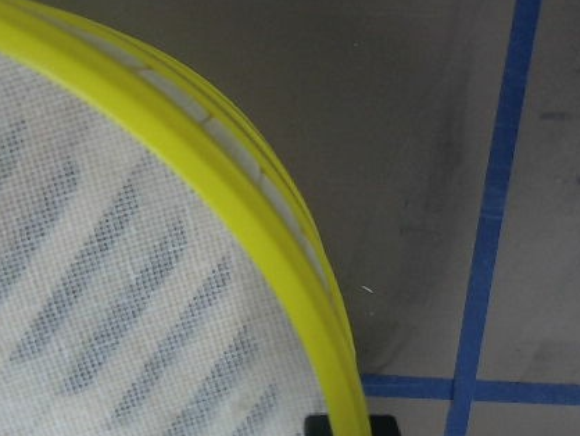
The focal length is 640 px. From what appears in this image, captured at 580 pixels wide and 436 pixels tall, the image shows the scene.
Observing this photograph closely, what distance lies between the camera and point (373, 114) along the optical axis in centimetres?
24.6

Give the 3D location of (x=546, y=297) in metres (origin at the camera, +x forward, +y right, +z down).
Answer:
(0.269, 0.108, 0.034)

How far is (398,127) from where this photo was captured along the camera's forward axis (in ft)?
0.81

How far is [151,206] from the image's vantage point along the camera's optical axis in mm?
145

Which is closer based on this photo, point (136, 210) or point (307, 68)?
point (136, 210)

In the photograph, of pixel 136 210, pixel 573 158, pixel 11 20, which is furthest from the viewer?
pixel 573 158

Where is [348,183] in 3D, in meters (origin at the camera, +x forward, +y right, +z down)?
(0.251, 0.023, -0.013)

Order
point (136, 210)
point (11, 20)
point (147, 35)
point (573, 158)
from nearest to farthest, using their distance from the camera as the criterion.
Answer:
point (11, 20), point (136, 210), point (147, 35), point (573, 158)

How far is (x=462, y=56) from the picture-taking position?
0.24 m

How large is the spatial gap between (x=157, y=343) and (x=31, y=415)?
0.04m

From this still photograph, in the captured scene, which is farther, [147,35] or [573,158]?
[573,158]

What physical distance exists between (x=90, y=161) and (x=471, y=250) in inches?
6.69

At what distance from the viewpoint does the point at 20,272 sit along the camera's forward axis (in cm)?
14.9

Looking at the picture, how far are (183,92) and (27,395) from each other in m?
0.09

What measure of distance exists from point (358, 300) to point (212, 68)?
10.8cm

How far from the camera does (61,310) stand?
0.15 metres

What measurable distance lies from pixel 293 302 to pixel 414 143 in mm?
150

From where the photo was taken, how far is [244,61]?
0.779 ft

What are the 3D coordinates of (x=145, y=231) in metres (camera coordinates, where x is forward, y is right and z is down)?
(0.147, -0.033, 0.003)

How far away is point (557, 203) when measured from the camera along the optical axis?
26.0 centimetres

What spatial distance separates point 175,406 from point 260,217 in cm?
7.0

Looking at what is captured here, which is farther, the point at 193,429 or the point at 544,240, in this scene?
the point at 544,240

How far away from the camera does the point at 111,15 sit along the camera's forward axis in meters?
0.23
